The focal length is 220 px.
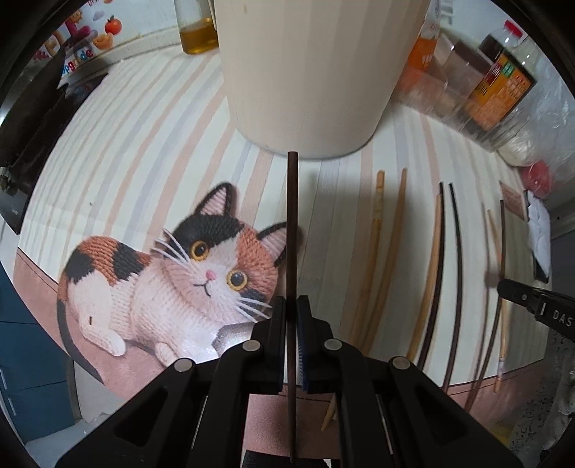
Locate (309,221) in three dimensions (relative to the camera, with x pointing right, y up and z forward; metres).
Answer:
(0.017, 0.018, 0.178)

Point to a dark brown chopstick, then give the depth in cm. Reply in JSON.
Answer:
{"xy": [292, 223], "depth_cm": 13.0}

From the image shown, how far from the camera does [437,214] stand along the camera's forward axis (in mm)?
184

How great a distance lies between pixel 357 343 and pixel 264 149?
189 millimetres

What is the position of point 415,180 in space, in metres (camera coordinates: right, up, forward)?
(0.132, 0.065, 0.193)

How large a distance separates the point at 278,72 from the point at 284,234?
0.120 metres

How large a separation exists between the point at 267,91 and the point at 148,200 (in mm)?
147

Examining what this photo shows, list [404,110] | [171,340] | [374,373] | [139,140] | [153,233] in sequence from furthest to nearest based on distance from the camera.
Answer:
[404,110]
[139,140]
[153,233]
[171,340]
[374,373]

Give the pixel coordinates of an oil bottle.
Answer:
(197, 32)

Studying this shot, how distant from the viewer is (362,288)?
0.545ft

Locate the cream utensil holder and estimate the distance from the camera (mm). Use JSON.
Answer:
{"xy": [308, 72], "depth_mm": 100}

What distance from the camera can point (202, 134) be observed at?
0.649ft

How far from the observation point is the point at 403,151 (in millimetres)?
202

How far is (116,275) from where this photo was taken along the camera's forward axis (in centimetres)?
15.9

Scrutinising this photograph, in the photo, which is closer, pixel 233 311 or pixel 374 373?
pixel 374 373

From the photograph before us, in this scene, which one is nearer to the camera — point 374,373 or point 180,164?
point 374,373

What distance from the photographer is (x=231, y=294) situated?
0.162 m

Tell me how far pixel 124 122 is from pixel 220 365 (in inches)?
12.92

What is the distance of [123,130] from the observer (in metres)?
0.202

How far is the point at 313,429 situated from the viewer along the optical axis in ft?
0.443
